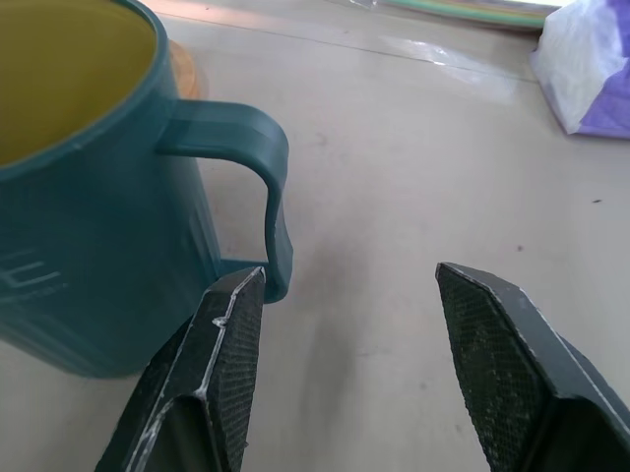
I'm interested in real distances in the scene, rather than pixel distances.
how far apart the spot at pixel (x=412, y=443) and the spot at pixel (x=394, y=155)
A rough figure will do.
It comes to 0.13 m.
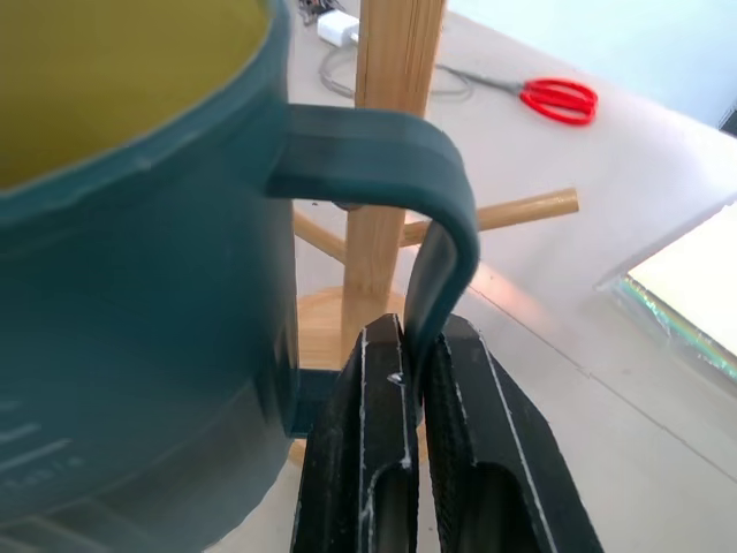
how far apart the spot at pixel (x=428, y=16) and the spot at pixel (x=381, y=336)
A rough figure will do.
It comes to 0.09 m.
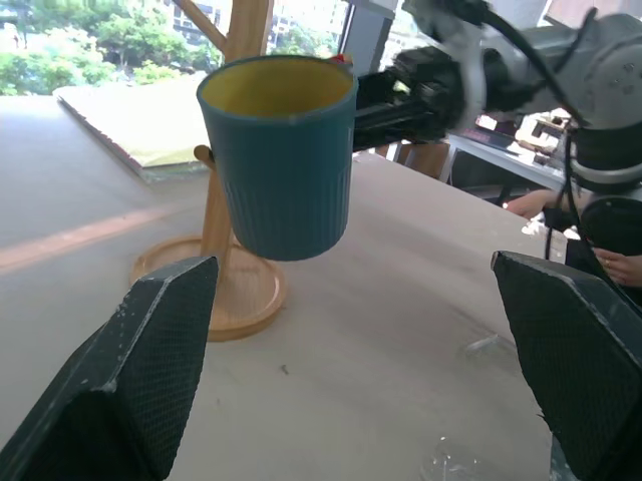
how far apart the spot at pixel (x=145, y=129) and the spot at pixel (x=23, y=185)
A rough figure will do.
It comes to 0.19 m.
